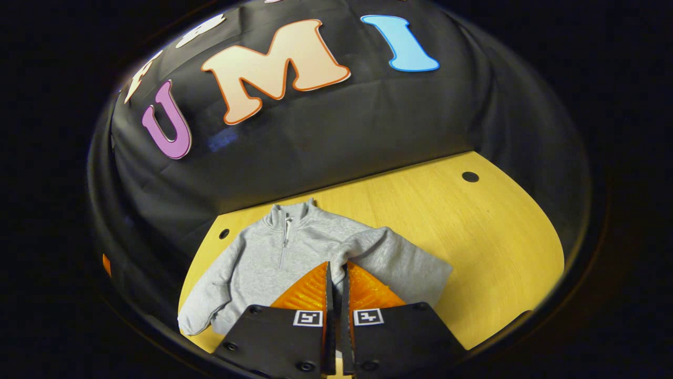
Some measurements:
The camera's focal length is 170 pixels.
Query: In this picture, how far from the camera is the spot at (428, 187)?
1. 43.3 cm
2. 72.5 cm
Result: 1
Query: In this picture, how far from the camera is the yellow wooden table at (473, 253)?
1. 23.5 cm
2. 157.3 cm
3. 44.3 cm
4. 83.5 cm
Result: 1
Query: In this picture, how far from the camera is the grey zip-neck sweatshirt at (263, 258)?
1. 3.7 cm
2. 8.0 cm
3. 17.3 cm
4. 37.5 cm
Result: 4
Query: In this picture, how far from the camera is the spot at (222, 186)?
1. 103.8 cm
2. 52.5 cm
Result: 2
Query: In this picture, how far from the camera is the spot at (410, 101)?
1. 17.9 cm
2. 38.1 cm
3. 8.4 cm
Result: 2
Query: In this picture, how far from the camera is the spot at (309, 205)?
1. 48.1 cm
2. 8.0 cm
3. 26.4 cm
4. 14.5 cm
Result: 1
